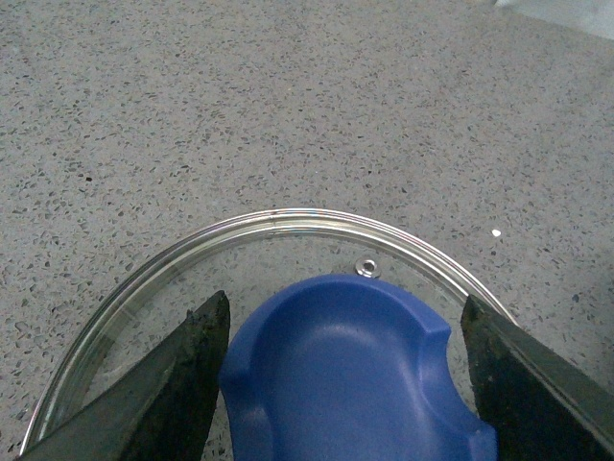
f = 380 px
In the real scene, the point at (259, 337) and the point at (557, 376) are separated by 0.057 m, point to point.
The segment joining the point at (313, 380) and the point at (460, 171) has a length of 0.156 m.
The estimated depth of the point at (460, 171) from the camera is 0.200 m.
